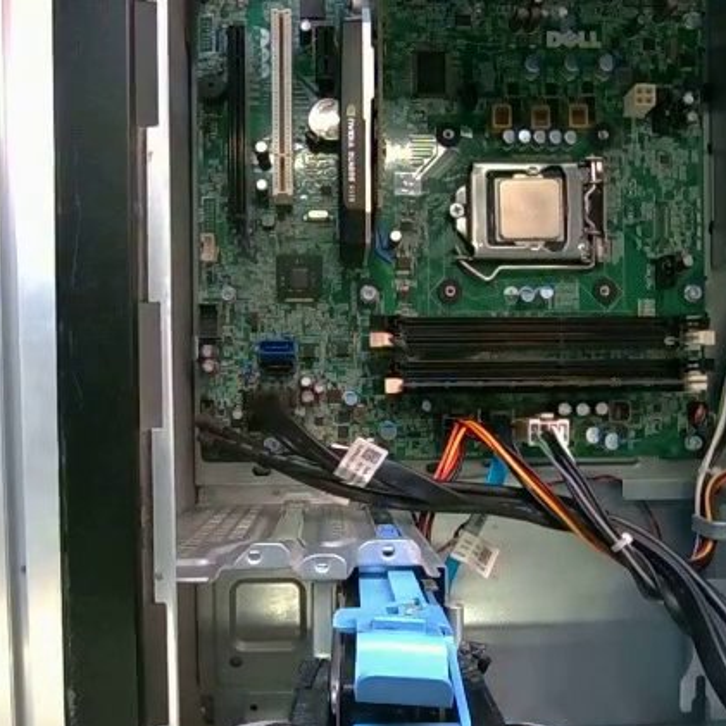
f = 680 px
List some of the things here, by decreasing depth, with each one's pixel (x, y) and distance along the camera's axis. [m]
green motherboard: [414, 218], 0.322 m
black RAM slot: [419, 335], 0.317 m
black RAM slot: [237, 59], 0.316 m
black RAM slot: [413, 373], 0.314 m
yellow cable: [449, 457], 0.286 m
yellow cable: [545, 495], 0.274 m

